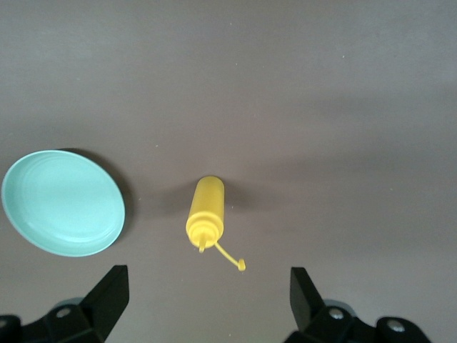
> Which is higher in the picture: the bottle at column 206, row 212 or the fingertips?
The bottle at column 206, row 212
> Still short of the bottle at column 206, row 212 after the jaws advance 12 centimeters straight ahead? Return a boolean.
True
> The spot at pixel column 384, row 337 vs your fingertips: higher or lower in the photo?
Lower
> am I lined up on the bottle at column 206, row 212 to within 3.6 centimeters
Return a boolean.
True
